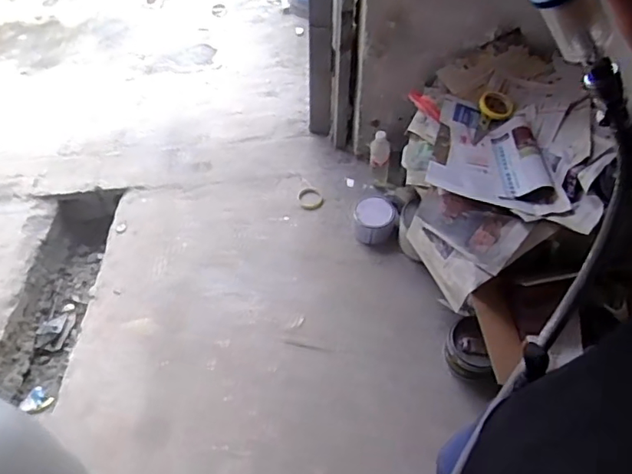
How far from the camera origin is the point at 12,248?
1744 millimetres

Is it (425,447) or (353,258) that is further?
(353,258)

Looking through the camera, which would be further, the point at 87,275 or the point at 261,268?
the point at 87,275

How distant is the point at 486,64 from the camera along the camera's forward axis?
1.67 metres

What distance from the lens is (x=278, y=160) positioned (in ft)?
6.68

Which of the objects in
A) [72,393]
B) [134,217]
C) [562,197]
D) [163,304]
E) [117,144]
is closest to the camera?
[562,197]

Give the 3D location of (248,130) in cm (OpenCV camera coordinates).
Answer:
(-27.7, -44.2, 218.7)

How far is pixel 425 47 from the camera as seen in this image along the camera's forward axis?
5.542 ft

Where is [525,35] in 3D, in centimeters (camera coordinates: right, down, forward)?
(65.9, -63.5, 167.0)

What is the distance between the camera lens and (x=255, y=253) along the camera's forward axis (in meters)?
1.73

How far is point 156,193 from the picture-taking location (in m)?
1.93

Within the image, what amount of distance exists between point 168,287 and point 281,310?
368 millimetres

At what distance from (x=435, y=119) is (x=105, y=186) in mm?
1213

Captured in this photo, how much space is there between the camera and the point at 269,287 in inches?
65.72

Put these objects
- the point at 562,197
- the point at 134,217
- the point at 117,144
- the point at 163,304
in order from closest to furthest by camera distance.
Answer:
1. the point at 562,197
2. the point at 163,304
3. the point at 134,217
4. the point at 117,144

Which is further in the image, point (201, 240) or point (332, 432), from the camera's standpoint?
point (201, 240)

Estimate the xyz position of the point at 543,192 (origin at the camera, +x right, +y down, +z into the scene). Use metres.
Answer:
(0.575, -0.114, 1.340)

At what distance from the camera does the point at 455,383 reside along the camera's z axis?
146.3 centimetres

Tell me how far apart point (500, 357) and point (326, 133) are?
120.9 cm

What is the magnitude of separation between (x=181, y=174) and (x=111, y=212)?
0.993ft

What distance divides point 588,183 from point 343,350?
0.78 metres

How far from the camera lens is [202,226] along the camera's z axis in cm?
181.2

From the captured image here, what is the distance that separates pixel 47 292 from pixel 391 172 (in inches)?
50.71
